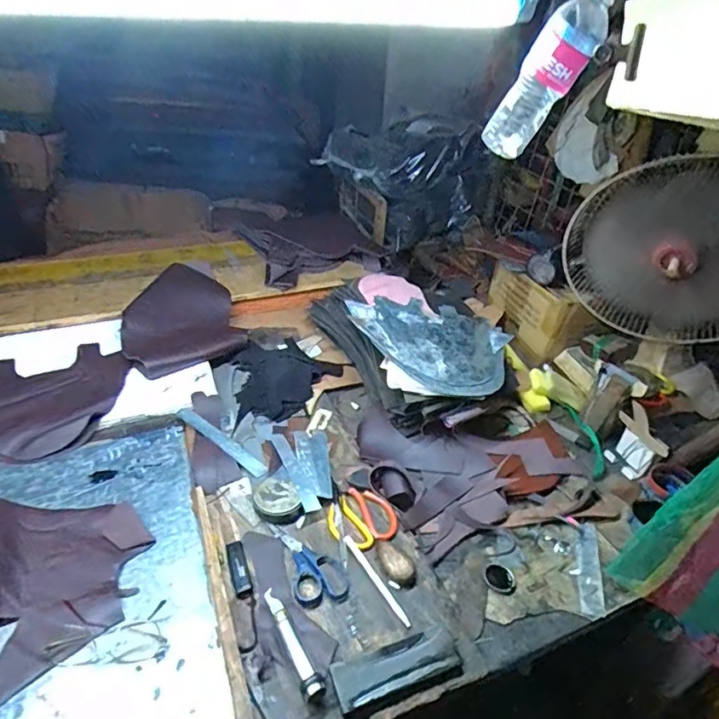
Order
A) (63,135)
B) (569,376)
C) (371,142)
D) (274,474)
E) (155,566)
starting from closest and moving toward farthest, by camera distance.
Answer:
1. (155,566)
2. (274,474)
3. (569,376)
4. (371,142)
5. (63,135)

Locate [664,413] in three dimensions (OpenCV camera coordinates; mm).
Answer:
(585, 104, 1000)

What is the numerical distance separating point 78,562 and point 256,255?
0.823m

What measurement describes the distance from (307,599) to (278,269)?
0.788m

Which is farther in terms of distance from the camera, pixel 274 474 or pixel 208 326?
pixel 208 326

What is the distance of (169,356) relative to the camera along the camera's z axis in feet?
3.304

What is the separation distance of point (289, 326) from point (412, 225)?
1.802ft

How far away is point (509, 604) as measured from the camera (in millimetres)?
698

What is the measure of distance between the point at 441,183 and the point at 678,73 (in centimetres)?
103.6

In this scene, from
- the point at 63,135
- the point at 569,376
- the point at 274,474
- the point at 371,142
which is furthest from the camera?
the point at 63,135

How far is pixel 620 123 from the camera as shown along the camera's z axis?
1127 mm

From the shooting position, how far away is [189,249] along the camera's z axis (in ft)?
4.343

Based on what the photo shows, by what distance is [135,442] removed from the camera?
0.863 m

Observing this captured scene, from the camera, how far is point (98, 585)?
64.9 cm

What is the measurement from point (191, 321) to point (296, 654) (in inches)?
27.92

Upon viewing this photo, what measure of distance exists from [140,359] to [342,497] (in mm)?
464

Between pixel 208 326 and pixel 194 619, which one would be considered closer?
pixel 194 619

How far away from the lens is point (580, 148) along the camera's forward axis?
1.283 m

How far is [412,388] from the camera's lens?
2.843 feet

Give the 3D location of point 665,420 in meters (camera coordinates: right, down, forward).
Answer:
(0.594, 0.118, 1.013)

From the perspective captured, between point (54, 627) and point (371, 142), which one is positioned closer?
point (54, 627)

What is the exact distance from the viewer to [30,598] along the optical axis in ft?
2.068

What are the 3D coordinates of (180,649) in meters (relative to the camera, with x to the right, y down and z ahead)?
(-0.203, 0.329, 0.591)
